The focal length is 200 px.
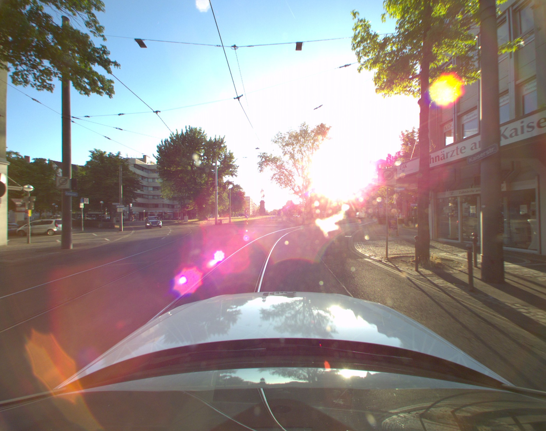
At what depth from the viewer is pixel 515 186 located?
24.8 ft

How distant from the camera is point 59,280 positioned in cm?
500

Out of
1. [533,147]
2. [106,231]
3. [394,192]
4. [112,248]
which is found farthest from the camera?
[106,231]

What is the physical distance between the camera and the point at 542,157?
6.51 metres

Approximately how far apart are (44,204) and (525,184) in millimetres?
36561

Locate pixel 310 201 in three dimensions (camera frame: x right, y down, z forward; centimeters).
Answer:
(898, -330, 5400)

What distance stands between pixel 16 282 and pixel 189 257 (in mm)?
4078

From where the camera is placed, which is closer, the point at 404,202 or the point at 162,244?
the point at 162,244

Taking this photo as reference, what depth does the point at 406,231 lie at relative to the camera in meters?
18.0

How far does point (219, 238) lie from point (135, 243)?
4.90 m

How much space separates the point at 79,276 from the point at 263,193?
247 ft

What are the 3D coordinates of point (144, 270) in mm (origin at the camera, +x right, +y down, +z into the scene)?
(-3752, 1567, 5808)

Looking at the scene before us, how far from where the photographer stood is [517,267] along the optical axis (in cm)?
542

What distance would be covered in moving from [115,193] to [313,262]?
112 feet

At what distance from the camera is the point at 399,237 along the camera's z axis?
12.6 metres

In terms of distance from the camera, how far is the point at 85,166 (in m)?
37.1

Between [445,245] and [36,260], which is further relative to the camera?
[445,245]

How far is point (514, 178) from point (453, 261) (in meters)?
4.61

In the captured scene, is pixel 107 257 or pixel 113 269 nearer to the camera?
pixel 113 269

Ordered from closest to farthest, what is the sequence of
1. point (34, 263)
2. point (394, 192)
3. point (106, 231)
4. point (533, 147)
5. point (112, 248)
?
point (533, 147), point (34, 263), point (112, 248), point (394, 192), point (106, 231)

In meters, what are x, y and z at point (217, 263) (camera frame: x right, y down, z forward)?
(-1.91, 1.56, 6.59)

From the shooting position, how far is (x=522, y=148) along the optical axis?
21.2 ft

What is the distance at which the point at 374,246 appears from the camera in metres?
9.82
